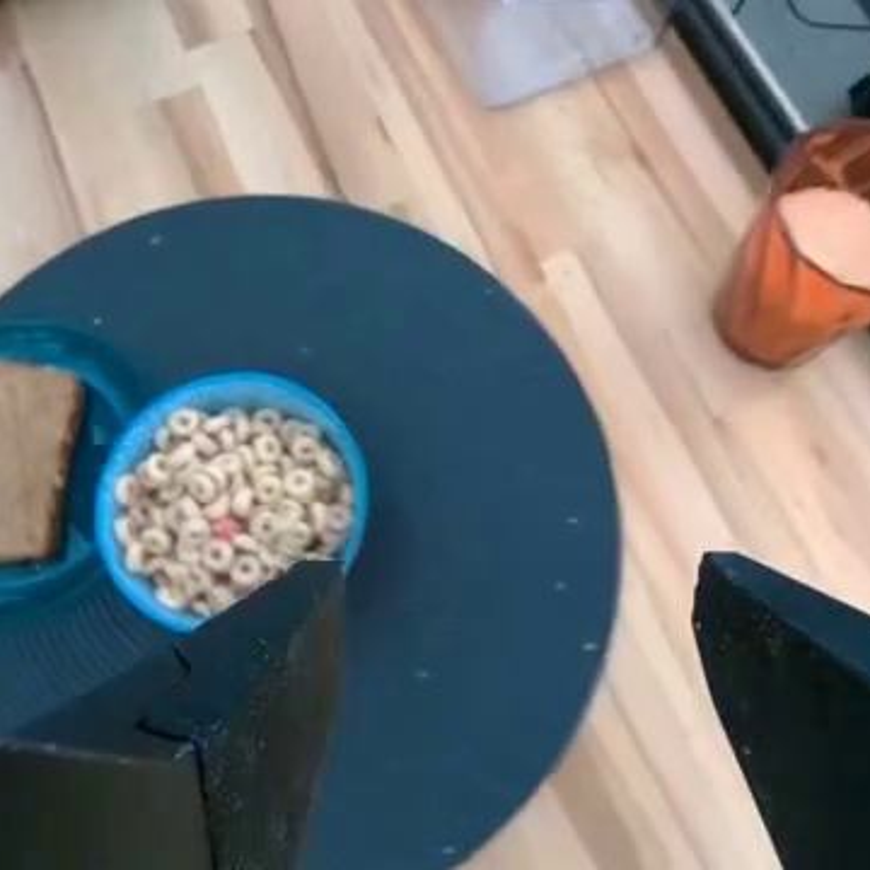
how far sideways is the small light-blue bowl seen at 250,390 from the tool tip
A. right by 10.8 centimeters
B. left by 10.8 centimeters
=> B. left by 10.8 centimeters
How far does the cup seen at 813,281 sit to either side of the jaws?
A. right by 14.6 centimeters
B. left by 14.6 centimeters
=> A. right by 14.6 centimeters
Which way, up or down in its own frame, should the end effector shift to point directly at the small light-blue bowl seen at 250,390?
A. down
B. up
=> A. down
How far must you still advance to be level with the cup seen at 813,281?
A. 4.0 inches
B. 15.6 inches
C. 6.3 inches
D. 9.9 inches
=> D. 9.9 inches
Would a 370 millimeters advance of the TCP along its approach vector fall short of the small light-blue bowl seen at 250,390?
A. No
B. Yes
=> A. No
